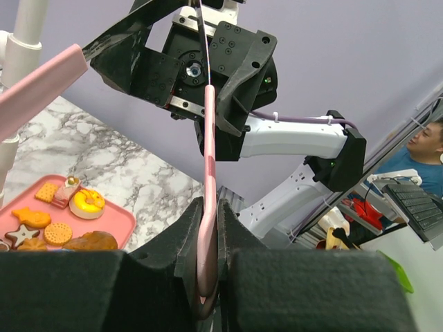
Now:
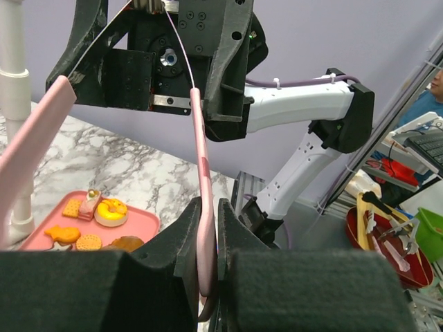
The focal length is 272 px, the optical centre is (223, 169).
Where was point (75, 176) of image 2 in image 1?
[56, 159]
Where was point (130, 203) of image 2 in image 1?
[108, 198]
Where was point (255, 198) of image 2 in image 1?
[237, 214]
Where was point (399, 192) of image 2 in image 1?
[363, 233]
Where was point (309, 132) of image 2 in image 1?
[304, 163]
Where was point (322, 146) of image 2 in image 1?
[314, 178]
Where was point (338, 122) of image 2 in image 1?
[330, 160]
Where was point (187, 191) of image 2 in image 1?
[168, 196]
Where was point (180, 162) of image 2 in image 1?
[165, 165]
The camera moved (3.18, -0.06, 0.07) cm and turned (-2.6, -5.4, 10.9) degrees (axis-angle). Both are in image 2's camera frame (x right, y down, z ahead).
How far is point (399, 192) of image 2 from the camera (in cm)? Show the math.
Same point in image 1: (363, 233)
Lens distortion: small
Without the rotation = (363, 233) rotated by (2.6, 5.4, -10.9) degrees = (405, 192)
Parallax in x = 405 − 399 = 6 px, too small to triangulate
Depth ≈ 151.7 cm
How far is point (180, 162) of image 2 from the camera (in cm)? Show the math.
Same point in image 1: (165, 165)
Lens distortion: small
Without the rotation = (165, 165) rotated by (2.6, 5.4, -10.9) degrees = (190, 161)
Parallax in x = 190 − 180 = 10 px
Pixels from centre = 190 − 223 = -33 px
Depth = (focal length × move right − pixels from centre × move ahead) ÷ parallax = (272 × 3.18 − (-33) × 0.07) ÷ 10 = (864.96 − (-2.31)) ÷ 10 = 867.27 ÷ 10 = 86.7 cm
